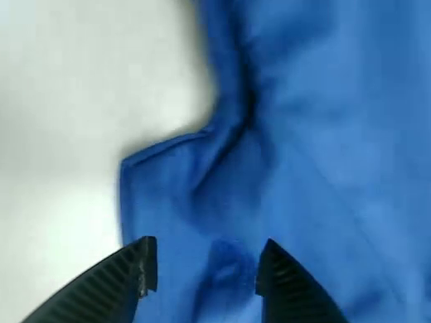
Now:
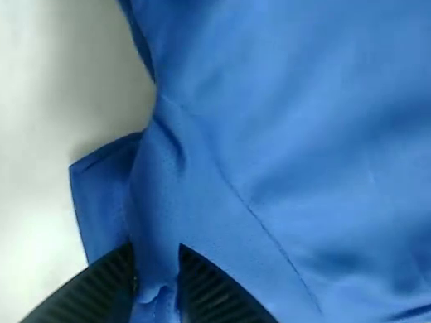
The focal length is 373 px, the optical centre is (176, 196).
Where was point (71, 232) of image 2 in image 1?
[109, 226]
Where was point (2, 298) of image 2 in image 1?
[36, 285]
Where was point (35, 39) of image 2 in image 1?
[96, 38]
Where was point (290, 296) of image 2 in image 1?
hidden
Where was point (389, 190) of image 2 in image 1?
[415, 210]
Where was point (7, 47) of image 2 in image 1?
[69, 44]
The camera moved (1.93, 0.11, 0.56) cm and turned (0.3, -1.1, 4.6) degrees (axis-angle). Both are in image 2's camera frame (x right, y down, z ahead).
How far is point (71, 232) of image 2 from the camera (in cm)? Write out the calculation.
Match in image 1: (109, 226)
Lens distortion: small
With the camera's turn undone = (109, 226) rotated by (-0.3, 1.1, -4.6) degrees = (119, 233)
Parallax in x = 119 - 71 = 48 px
Pixels from centre = 119 - 176 = -57 px
Depth = (focal length · move right - pixels from centre · move ahead) / parallax = (373 · 1.93 - (-57) · 0.56) / 48 = (719.89 - (-31.92)) / 48 = 751.81 / 48 = 15.7 cm
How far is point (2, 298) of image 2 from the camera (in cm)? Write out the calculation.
Match in image 1: (36, 285)
Lens distortion: small
With the camera's turn undone = (36, 285) rotated by (-0.3, 1.1, -4.6) degrees = (52, 297)
Parallax in x = 52 - 2 = 50 px
Pixels from centre = 52 - 176 = -124 px
Depth = (focal length · move right - pixels from centre · move ahead) / parallax = (373 · 1.93 - (-124) · 0.56) / 50 = (719.89 - (-69.44)) / 50 = 789.33 / 50 = 15.8 cm
